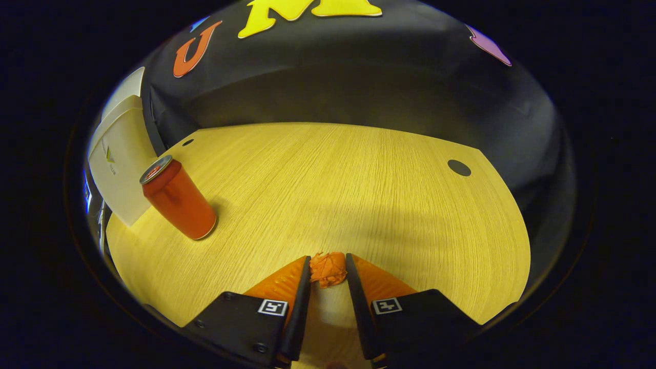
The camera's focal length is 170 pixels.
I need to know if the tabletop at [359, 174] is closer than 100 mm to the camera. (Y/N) N
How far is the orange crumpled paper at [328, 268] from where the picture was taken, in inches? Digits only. 4.9
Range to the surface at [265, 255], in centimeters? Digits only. 14.9
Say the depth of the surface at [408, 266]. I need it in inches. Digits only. 5.3
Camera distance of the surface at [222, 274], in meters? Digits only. 0.127
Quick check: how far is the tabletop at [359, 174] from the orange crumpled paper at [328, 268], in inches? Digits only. 6.3
